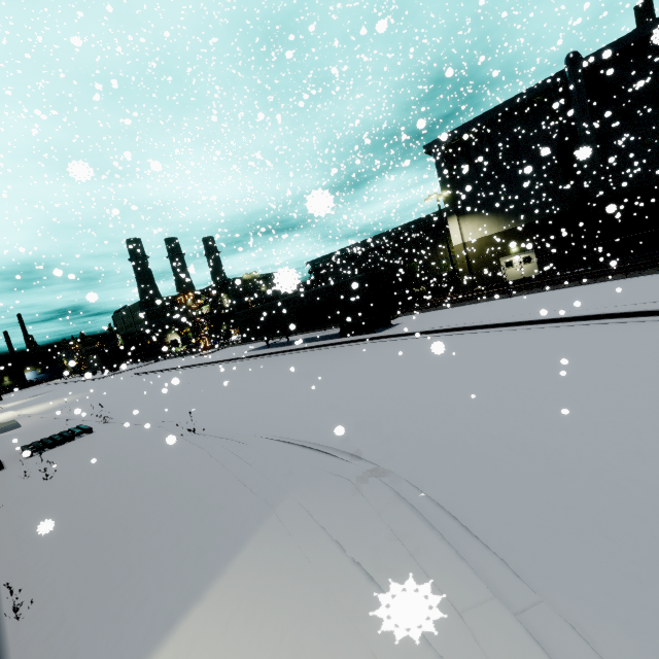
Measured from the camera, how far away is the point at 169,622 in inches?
124

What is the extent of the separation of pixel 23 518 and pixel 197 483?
373 centimetres

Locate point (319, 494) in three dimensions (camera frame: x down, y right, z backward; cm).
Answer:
(229, -14, -457)

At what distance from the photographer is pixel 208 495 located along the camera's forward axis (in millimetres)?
5383

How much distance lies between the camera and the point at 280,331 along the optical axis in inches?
1031

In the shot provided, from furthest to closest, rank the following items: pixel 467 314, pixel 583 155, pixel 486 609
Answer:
pixel 467 314 → pixel 583 155 → pixel 486 609

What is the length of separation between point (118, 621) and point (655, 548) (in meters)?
5.11

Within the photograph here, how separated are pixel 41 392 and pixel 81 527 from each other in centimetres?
7014

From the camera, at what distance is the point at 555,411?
5.71 metres

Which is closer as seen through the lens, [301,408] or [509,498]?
[509,498]

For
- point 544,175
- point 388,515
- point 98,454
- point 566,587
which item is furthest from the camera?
point 544,175

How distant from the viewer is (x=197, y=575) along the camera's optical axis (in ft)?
12.0

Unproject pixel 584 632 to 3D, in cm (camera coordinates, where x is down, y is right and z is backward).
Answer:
(224, 188, -243)

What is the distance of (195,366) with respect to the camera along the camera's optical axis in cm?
3122

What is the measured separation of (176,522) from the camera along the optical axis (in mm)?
4840

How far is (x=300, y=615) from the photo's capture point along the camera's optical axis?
2.87 m

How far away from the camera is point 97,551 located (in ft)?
15.2

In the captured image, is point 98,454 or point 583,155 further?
point 98,454

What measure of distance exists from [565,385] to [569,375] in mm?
639

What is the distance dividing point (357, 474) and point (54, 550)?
473 cm

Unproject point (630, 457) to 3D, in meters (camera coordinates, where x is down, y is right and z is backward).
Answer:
(1.60, 3.77, -4.12)

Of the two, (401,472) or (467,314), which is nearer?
(401,472)

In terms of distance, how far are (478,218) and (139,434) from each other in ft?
113
